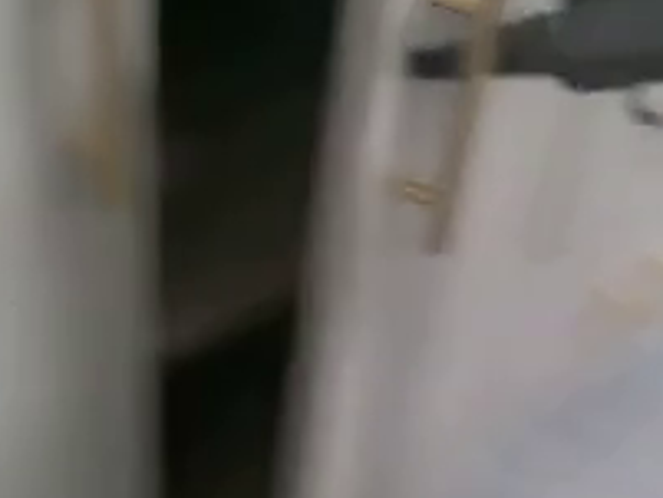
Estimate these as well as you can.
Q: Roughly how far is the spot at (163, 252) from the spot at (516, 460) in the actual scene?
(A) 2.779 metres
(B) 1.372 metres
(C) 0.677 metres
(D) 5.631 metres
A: C
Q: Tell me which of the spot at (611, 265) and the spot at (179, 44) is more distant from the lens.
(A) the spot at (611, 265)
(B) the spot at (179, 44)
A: A
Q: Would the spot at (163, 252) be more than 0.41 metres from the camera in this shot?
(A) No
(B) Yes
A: B
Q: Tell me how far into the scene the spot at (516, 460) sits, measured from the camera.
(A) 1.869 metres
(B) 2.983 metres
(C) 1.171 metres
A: C
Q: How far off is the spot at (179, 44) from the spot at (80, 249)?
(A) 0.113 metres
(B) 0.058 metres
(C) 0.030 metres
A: A
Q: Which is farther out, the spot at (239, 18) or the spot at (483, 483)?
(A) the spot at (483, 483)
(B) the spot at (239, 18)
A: A
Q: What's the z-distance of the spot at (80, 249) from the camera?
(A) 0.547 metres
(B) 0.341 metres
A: A
